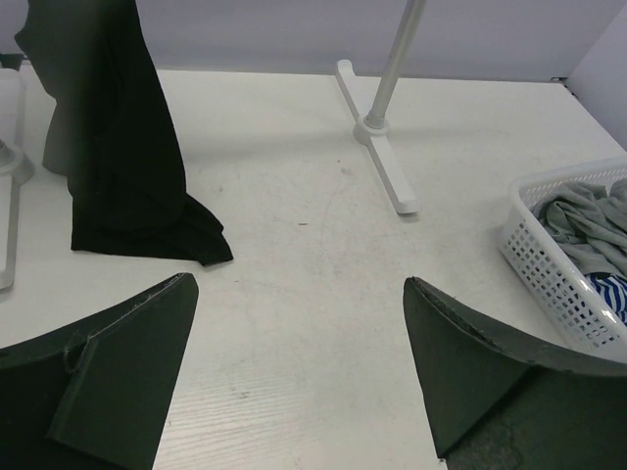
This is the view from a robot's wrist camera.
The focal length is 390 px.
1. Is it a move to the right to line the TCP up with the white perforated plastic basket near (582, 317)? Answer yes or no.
yes
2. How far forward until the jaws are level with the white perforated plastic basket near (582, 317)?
about 5 inches
